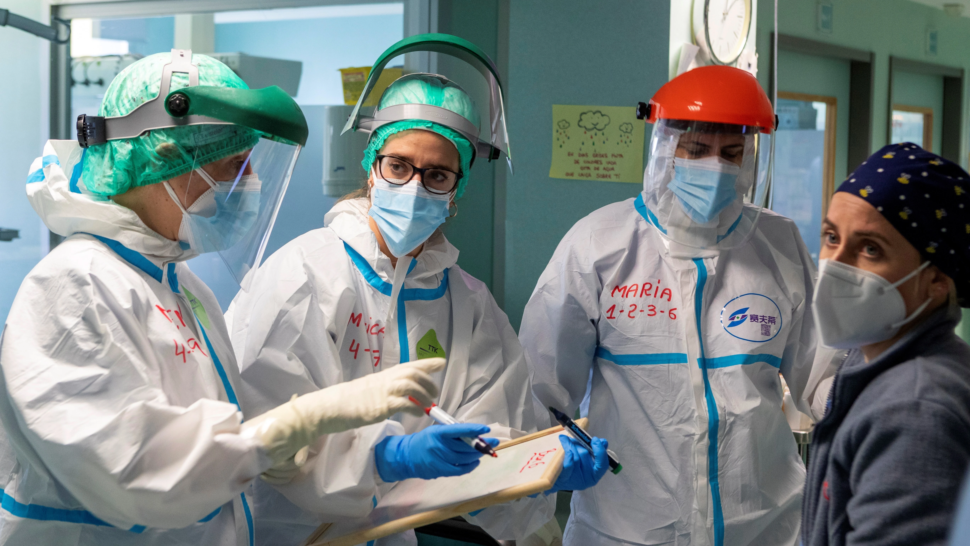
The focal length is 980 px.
Along its longest axis, the face shield headband seen at (200, 110) measures 29 cm.
A ruler laid along the green surgical cap seen at (165, 142) would read about 24 cm.
The breadth of the clear face shield seen at (225, 178) is about 26 cm.
